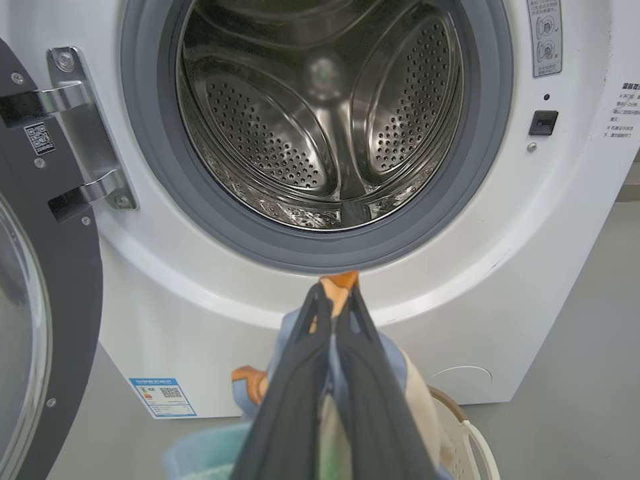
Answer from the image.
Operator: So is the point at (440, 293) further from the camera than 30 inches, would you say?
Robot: Nope.
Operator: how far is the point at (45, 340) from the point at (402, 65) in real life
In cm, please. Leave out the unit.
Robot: 58.2
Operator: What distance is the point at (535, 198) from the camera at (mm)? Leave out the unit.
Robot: 308
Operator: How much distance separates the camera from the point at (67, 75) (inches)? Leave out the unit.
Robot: 9.8
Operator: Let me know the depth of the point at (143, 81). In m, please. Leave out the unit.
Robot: 0.258
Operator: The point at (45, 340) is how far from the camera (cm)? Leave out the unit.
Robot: 23.8
